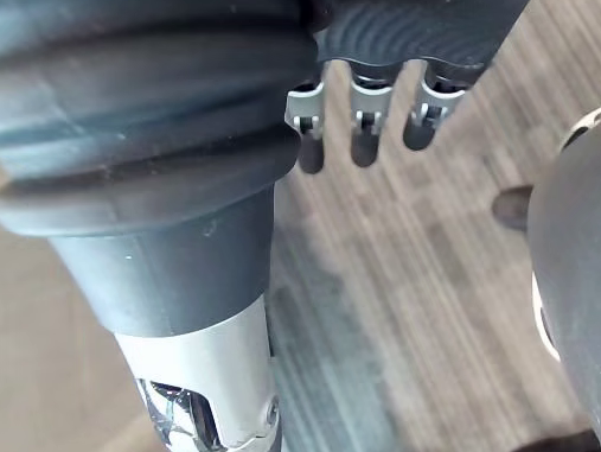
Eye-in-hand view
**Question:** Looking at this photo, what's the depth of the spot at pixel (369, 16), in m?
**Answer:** approximately 0.08 m

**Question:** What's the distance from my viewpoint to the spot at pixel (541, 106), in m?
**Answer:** approximately 0.50 m

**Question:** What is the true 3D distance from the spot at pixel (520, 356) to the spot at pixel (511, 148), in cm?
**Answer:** approximately 30 cm

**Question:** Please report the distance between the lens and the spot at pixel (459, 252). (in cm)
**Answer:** approximately 53 cm

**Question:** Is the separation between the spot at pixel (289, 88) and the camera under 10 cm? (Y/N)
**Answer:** Y

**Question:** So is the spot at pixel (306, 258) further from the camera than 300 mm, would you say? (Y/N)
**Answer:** Y

